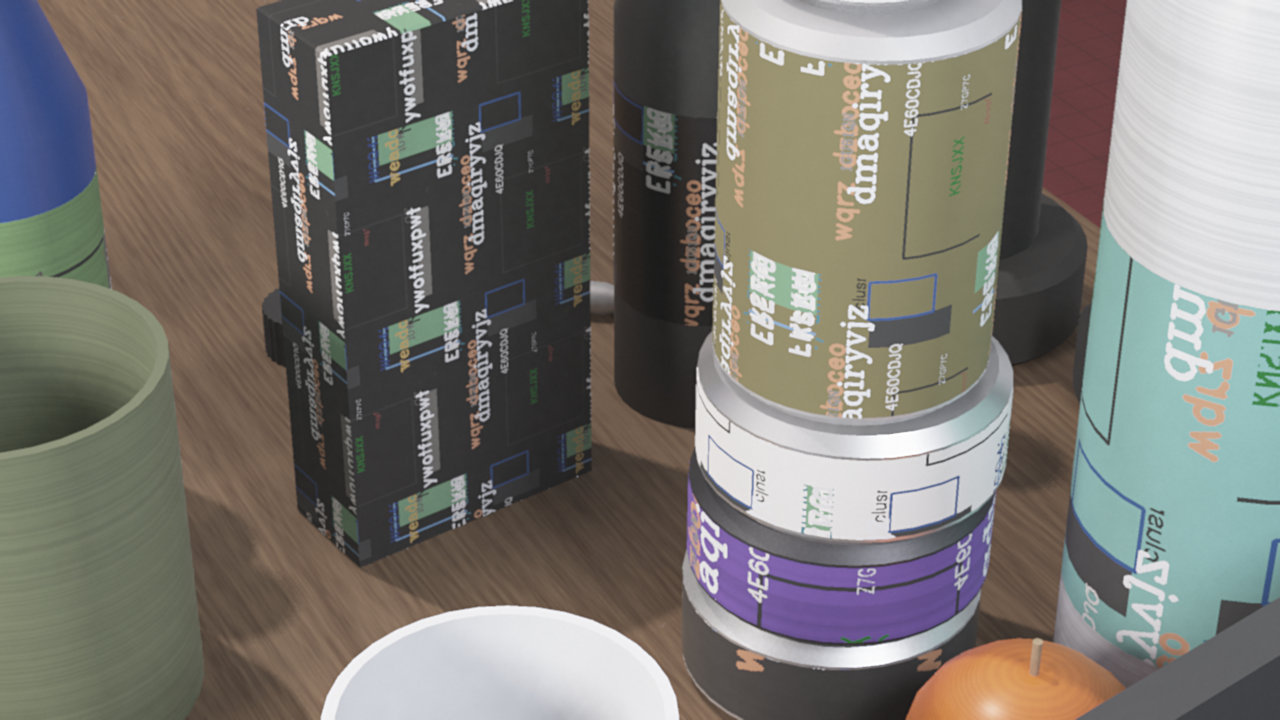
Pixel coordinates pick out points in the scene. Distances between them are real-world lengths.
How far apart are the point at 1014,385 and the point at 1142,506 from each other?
0.690 ft

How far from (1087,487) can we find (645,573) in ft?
0.513

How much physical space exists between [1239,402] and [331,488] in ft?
0.934

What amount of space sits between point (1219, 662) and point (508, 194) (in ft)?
0.913

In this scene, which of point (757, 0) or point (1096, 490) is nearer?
point (757, 0)

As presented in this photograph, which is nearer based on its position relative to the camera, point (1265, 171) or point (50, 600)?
point (1265, 171)

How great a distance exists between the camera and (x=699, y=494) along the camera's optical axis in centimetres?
70.6

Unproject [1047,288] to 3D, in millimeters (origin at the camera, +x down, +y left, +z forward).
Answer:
(-24, -137, 869)

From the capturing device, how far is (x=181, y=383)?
2.867ft

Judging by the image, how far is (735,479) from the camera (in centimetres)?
68.4

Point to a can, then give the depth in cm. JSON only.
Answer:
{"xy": [860, 203], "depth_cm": 62.7}

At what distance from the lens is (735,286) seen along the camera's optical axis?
2.169 ft

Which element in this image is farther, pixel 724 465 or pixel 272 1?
pixel 272 1

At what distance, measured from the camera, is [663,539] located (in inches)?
31.53

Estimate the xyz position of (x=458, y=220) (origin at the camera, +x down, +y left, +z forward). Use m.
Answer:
(-0.040, 0.053, 0.749)

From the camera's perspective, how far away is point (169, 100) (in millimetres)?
1051

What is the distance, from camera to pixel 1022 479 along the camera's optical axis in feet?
2.719

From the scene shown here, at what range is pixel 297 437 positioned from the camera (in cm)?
79.3
